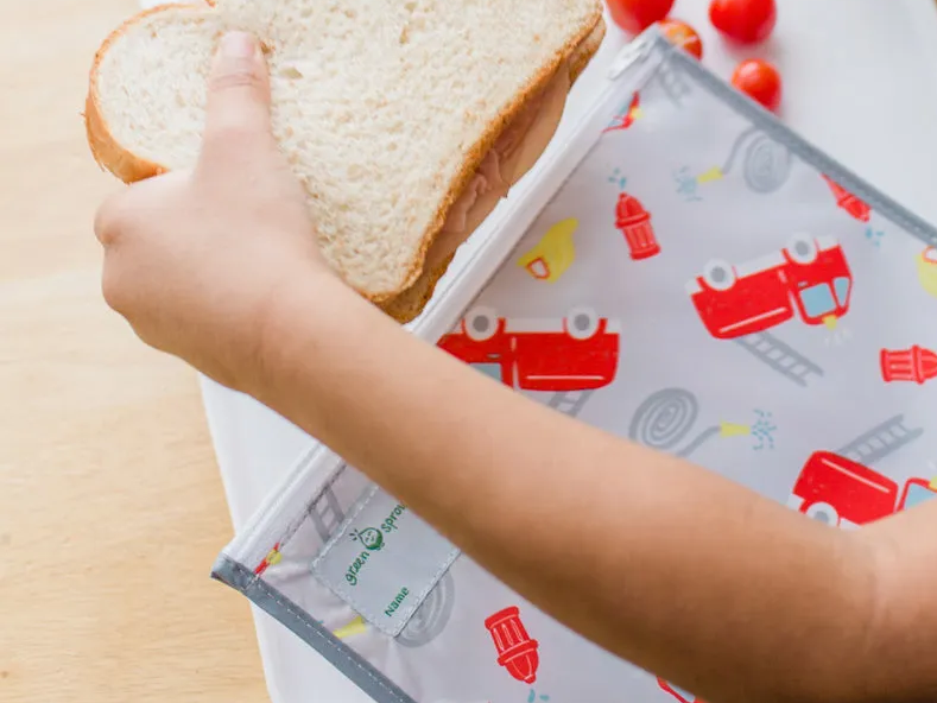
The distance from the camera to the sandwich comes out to 17.6 inches.
